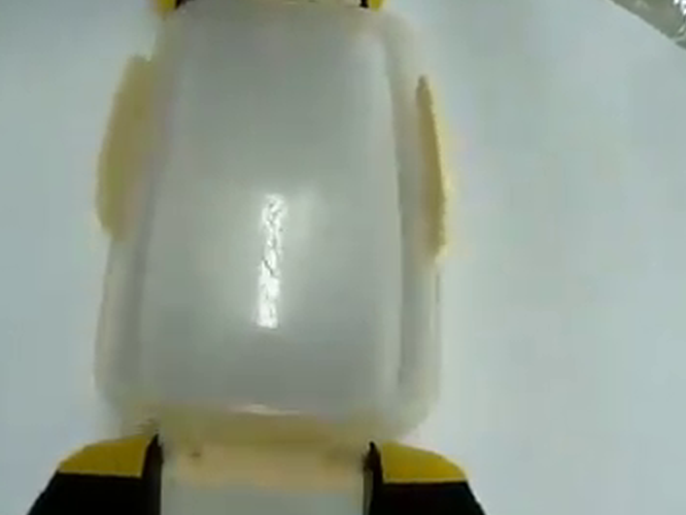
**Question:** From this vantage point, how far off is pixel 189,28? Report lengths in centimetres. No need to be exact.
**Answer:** 15 centimetres or so.

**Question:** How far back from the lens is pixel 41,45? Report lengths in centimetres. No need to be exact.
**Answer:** Roughly 14 centimetres.

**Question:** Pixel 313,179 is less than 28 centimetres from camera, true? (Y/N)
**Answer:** Y

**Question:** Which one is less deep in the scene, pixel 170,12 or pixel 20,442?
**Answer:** I'd say pixel 20,442.

